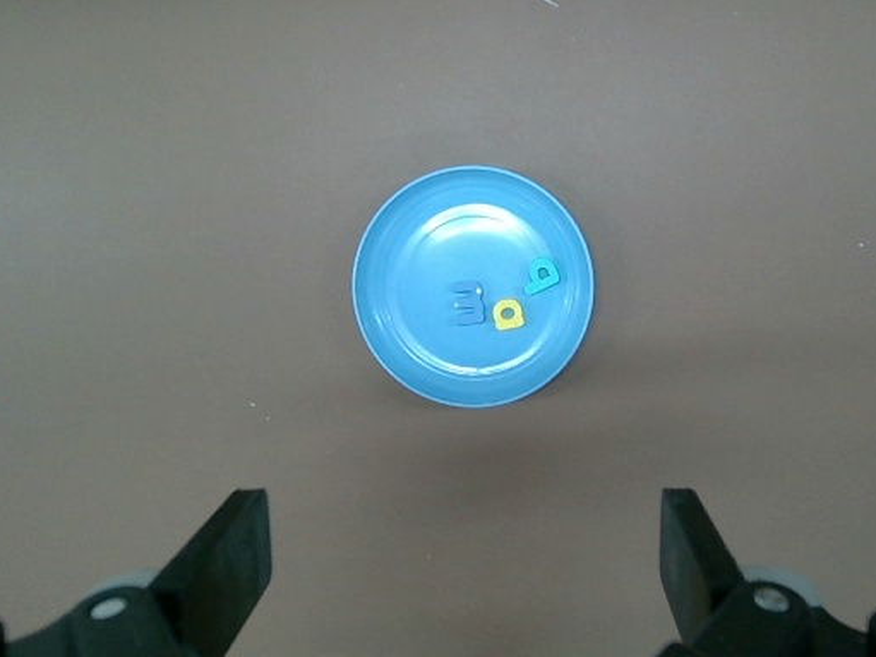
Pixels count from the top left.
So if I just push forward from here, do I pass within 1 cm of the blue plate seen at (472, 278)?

No.

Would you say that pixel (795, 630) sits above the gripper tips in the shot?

No.

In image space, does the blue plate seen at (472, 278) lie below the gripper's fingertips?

No.

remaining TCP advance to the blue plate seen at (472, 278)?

39.5 cm.

